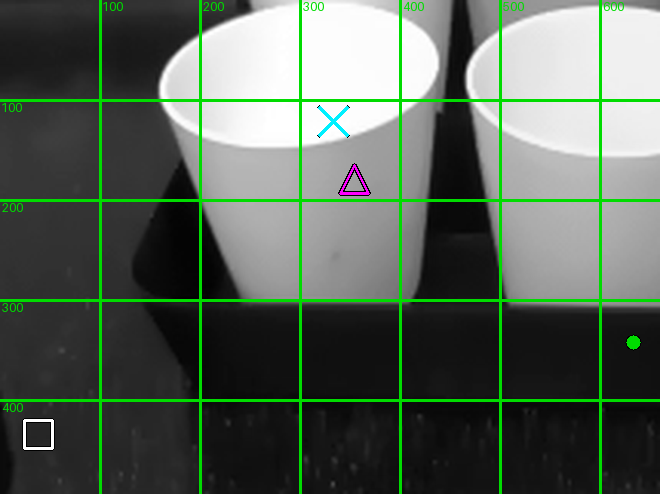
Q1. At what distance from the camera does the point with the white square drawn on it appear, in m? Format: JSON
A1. {"result_m": 0.299}

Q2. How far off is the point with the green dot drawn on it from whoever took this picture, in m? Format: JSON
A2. {"result_m": 0.253}

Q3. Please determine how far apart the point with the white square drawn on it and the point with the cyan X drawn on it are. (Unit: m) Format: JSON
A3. {"result_m": 0.122}

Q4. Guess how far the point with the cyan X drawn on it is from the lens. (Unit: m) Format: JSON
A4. {"result_m": 0.290}

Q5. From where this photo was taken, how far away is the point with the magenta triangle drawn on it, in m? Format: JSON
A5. {"result_m": 0.246}

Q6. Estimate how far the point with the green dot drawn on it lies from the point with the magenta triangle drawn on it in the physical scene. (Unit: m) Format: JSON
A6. {"result_m": 0.083}

